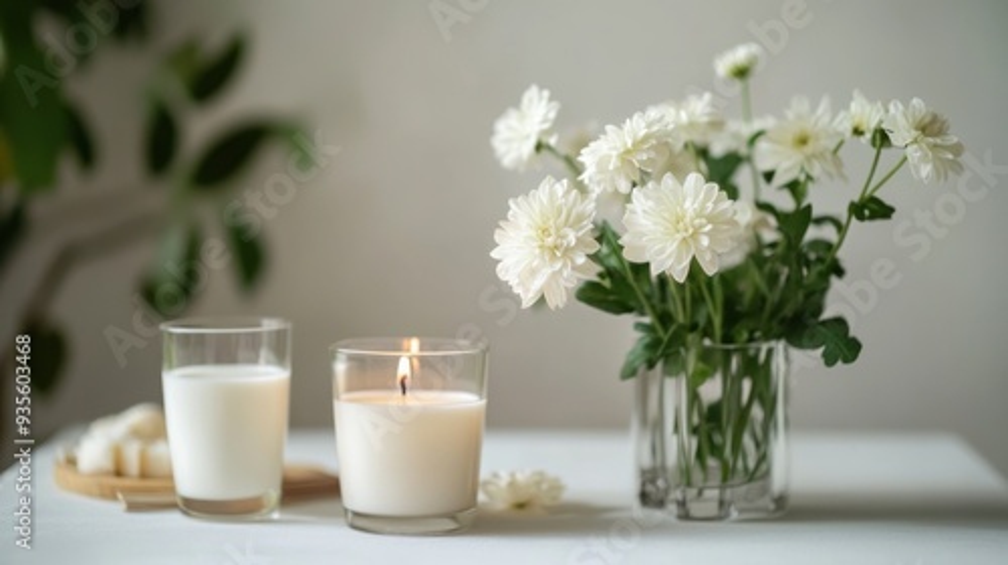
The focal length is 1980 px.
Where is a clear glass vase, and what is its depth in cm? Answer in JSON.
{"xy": [714, 432], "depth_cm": 105.2}
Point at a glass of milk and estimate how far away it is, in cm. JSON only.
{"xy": [226, 414], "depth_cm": 102.9}
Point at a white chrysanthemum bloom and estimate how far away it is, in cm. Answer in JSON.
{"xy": [547, 243], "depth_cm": 95.8}
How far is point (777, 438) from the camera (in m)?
1.053
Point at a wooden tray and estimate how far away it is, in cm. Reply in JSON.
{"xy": [166, 487], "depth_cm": 109.5}
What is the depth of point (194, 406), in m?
1.030
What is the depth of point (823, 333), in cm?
101.6
